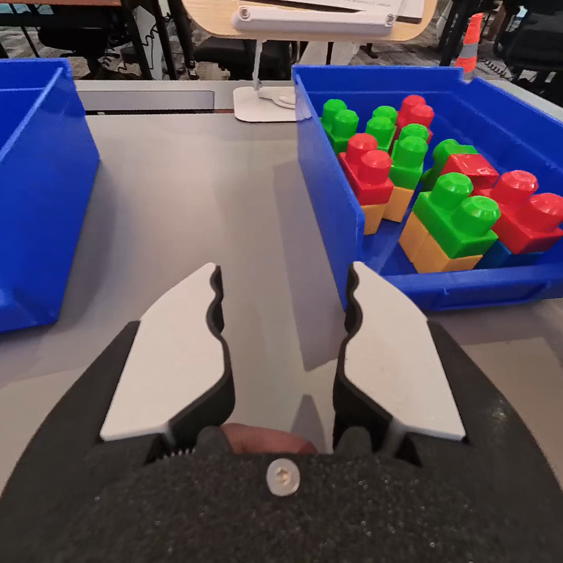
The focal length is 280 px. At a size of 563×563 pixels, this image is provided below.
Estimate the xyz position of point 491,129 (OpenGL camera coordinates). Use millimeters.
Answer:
(223, 160, -290)

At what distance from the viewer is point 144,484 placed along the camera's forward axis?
0.048 meters

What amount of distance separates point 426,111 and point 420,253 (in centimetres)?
17.7

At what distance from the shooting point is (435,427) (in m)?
0.059

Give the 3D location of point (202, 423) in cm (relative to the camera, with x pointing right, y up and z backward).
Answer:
(-1.9, -3.5, -6.8)

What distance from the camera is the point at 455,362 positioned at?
74 mm

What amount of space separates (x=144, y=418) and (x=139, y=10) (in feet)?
9.329

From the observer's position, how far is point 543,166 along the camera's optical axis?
240 millimetres

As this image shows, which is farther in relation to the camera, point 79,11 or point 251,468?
point 79,11

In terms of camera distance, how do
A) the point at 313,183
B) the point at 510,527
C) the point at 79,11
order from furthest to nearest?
1. the point at 79,11
2. the point at 313,183
3. the point at 510,527

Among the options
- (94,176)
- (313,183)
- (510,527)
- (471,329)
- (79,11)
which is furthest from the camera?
(79,11)

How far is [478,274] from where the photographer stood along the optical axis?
185 millimetres

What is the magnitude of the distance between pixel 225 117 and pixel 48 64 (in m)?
0.235

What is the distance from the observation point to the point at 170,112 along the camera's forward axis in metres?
0.493

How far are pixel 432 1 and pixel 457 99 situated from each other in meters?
0.166

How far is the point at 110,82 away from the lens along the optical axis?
567 millimetres

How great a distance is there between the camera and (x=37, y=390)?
0.184 m

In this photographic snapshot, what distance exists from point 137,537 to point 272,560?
0.82 inches

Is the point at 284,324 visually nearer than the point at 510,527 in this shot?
No

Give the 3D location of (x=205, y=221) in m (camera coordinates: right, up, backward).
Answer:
(-0.080, 0.063, -0.298)

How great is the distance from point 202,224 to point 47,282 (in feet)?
0.454

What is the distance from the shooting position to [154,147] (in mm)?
400

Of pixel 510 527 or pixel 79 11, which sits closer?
pixel 510 527
